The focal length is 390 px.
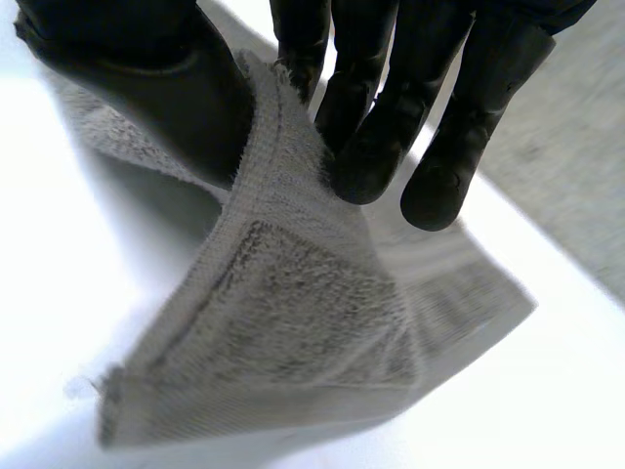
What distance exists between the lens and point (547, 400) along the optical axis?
35.7 centimetres

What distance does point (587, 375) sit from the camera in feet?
1.321

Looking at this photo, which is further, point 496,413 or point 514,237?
point 514,237

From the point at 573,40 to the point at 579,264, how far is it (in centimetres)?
31.3

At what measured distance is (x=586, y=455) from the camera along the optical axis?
1.085 ft

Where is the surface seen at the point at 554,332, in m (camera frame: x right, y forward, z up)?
(0.277, 0.430, -0.114)

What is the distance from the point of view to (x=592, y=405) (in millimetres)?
376

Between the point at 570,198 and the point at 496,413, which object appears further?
the point at 570,198

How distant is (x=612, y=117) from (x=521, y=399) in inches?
15.84

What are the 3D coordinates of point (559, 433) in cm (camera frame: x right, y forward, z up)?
(22.0, 33.6, -17.8)

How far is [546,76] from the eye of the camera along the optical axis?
54.5cm

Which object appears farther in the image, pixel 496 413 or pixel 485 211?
pixel 485 211

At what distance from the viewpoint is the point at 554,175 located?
0.562 m

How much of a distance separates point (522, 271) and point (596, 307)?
4.58 inches

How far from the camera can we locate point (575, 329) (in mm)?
451

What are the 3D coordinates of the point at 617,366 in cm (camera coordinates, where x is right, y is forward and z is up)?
(35.1, 43.4, -15.4)

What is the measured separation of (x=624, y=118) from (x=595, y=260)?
196 mm

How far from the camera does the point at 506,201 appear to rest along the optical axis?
59.9 centimetres

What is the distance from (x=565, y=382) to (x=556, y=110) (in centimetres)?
37.5

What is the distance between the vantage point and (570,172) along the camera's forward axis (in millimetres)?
547

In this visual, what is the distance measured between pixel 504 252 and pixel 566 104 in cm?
23.5
